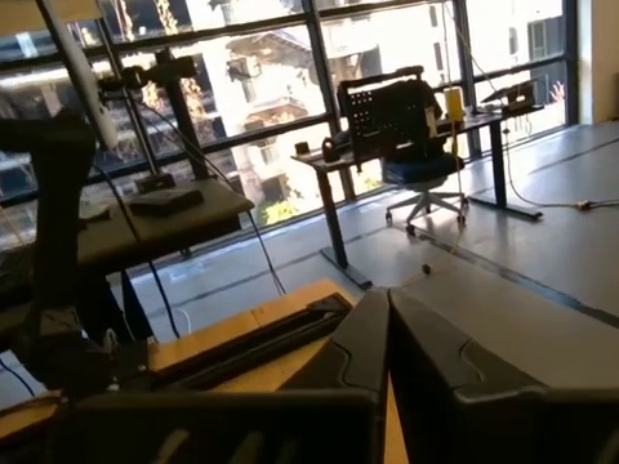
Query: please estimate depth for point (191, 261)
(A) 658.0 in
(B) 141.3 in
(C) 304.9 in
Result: B
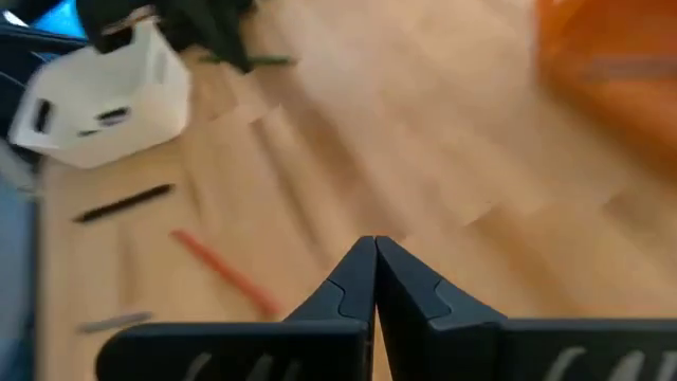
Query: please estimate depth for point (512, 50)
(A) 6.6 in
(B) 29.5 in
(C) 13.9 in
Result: C
